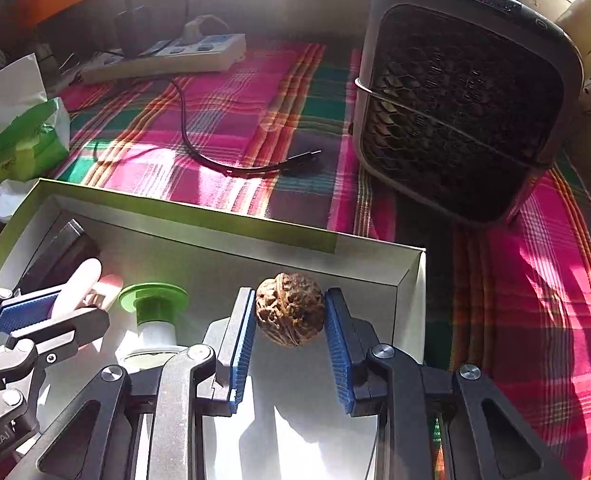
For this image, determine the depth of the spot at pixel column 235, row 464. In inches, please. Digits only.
3.7

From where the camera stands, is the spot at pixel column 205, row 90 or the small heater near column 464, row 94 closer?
small heater near column 464, row 94

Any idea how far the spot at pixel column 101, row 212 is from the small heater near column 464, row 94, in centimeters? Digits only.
21.1

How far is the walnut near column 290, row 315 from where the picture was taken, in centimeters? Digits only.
10.5

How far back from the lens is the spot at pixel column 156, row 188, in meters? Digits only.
0.178

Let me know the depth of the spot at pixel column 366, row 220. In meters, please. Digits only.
0.165

